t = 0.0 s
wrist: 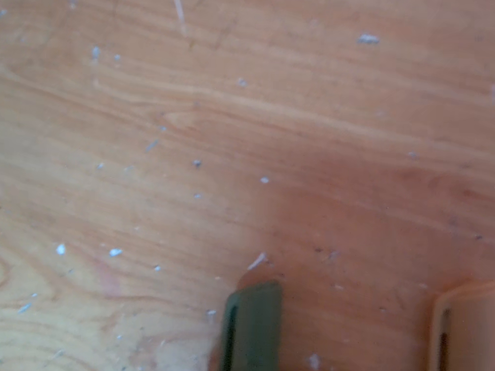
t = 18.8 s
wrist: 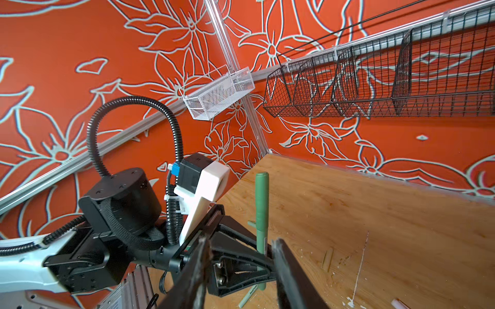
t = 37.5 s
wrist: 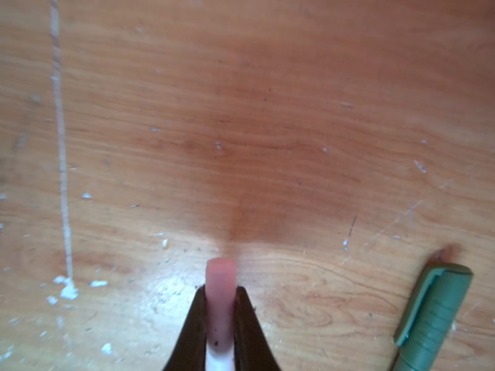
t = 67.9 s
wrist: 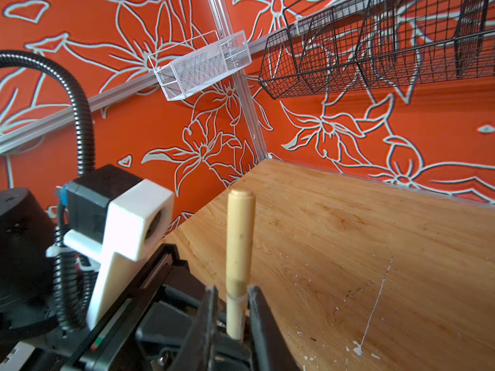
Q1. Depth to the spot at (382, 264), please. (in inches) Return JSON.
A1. {"estimate_in": 16.0}

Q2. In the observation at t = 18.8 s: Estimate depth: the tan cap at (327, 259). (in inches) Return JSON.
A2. {"estimate_in": 17.2}

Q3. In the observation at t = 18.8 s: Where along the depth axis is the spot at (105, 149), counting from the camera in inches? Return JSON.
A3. {"estimate_in": 21.7}

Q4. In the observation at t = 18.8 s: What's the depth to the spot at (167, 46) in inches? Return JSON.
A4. {"estimate_in": 25.3}

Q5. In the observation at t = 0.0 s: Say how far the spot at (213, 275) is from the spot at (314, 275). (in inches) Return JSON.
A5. {"estimate_in": 1.2}

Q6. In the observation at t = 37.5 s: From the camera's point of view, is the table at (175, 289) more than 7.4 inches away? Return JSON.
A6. {"estimate": false}

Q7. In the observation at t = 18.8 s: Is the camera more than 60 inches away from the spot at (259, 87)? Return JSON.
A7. {"estimate": false}

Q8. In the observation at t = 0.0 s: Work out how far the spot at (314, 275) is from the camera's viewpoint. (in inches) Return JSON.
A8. {"estimate_in": 3.8}

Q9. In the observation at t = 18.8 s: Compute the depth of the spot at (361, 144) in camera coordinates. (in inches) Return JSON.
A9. {"estimate_in": 23.0}

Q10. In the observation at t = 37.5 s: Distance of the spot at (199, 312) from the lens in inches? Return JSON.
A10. {"estimate_in": 3.0}

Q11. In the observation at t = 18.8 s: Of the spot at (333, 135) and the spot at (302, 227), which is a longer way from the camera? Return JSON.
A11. {"estimate": "spot at (333, 135)"}

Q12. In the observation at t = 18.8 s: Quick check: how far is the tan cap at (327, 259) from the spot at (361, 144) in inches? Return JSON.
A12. {"estimate_in": 14.3}

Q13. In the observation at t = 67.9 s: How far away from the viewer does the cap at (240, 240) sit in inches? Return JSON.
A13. {"estimate_in": 3.8}

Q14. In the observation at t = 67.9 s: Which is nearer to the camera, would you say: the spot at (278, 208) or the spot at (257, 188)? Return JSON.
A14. {"estimate": "spot at (278, 208)"}

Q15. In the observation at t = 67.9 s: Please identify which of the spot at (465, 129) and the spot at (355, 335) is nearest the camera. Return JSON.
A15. {"estimate": "spot at (355, 335)"}

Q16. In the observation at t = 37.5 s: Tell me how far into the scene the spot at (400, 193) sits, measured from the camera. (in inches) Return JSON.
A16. {"estimate_in": 4.9}

